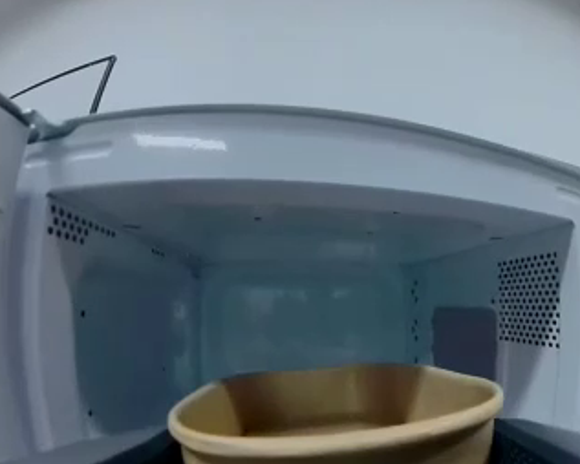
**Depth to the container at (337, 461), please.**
~4.4 cm

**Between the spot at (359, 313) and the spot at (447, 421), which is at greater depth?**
the spot at (359, 313)

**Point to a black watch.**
I don't see any black watch in this image.

